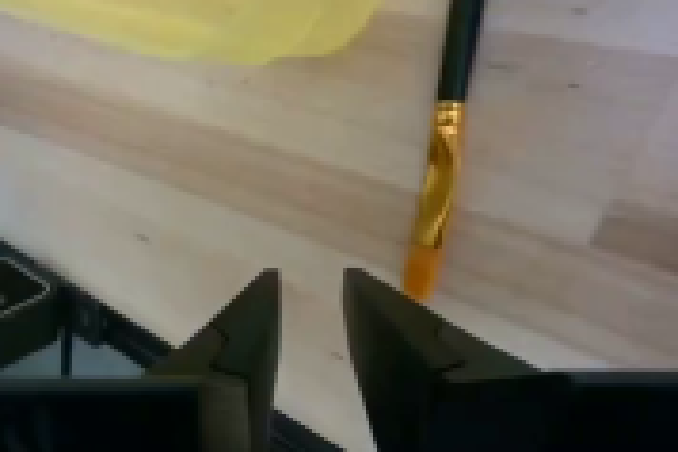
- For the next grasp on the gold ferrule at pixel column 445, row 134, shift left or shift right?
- Right
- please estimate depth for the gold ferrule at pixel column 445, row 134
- 106 mm
